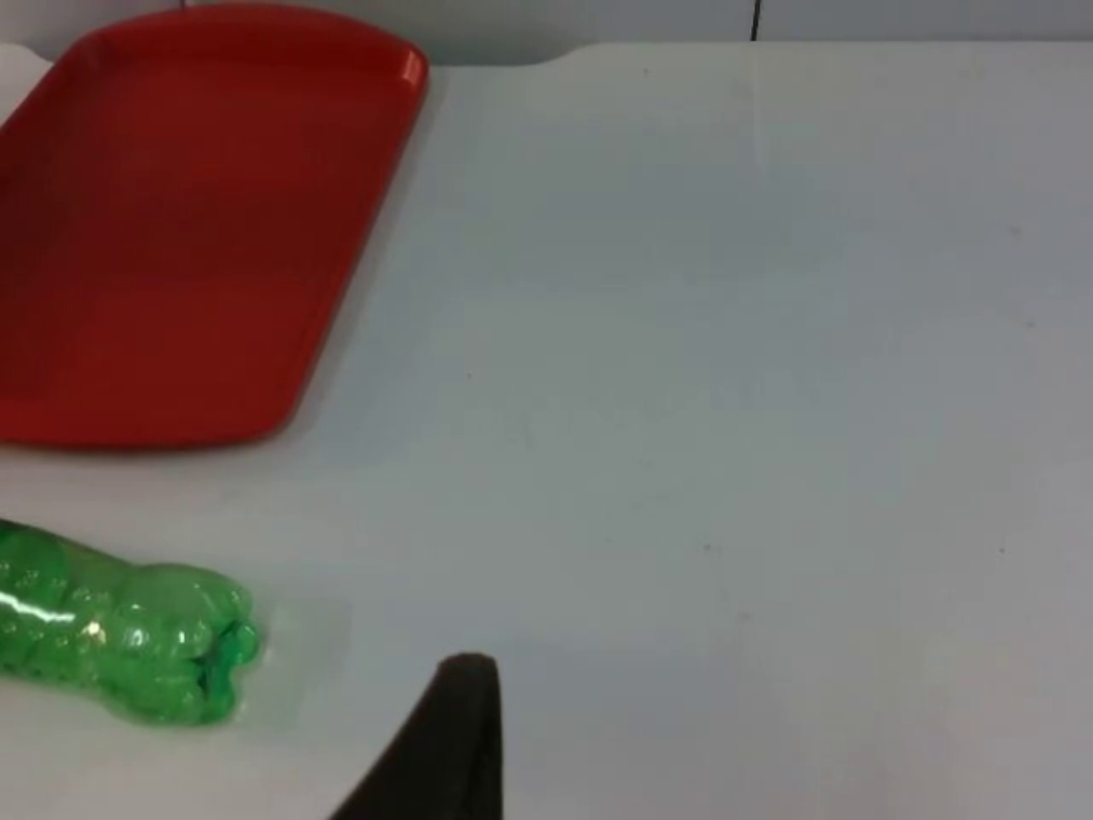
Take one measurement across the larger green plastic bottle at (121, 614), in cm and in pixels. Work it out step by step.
True size ≈ 4.9 cm
Edge pixels: (102, 695), (134, 565)
Size in pixels = √((134 − 102)² + (695 − 565)²) = 134 px
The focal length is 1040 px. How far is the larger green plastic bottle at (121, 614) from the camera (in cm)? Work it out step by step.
Depth = focal length × true size ÷ size in pixels = 1040 × 4.9 ÷ 134 = 38.0 cm
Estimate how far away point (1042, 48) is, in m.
0.699
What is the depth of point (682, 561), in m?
0.454
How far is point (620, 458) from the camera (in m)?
0.492
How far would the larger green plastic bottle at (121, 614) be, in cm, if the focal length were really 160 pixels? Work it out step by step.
Depth = focal length × true size ÷ size in pixels = 160 × 4.9 ÷ 134 = 5.9 cm
